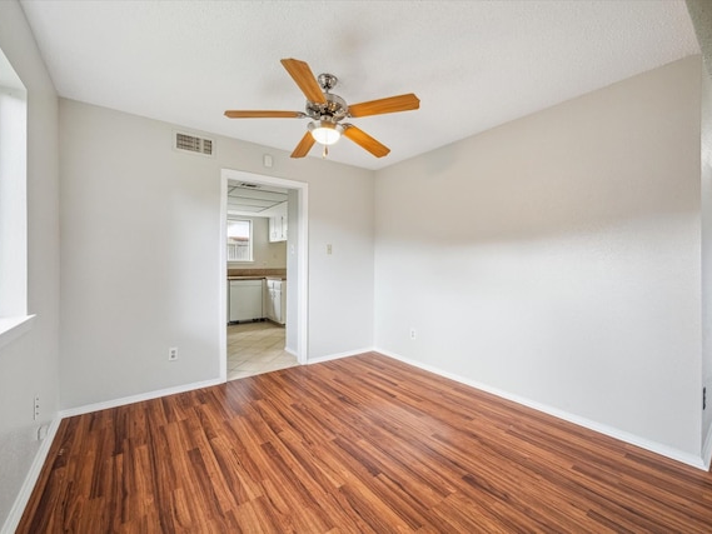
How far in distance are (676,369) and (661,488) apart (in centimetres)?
70

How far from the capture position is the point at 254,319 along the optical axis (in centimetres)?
629

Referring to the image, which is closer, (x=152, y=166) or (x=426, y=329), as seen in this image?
(x=152, y=166)

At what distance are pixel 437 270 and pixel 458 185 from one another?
94cm

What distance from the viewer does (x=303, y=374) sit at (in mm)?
3427

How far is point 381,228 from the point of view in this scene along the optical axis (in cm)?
424

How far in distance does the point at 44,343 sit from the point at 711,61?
413 centimetres

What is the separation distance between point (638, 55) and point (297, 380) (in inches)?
144

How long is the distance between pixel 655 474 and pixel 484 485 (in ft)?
3.33

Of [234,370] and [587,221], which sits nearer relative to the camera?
[587,221]

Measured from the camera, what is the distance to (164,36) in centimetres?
180

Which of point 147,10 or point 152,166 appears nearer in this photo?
point 147,10

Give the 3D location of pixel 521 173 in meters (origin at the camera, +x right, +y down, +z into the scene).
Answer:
(1.44, -0.82, 2.68)

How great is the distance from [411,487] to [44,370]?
2375 mm

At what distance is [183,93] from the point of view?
7.83 feet

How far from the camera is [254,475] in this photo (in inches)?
70.7

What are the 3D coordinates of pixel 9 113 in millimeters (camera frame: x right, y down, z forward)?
(-1769, -786, 1622)

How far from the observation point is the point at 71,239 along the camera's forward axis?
248 centimetres

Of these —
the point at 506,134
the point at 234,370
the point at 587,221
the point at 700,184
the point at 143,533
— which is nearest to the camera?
the point at 143,533

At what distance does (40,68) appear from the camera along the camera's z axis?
1958mm

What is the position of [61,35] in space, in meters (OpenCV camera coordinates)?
(-1.68, -1.32, 1.81)

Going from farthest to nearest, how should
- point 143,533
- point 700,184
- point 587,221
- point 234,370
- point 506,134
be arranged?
point 234,370
point 506,134
point 587,221
point 700,184
point 143,533

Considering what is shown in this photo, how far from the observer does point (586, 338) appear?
229 centimetres
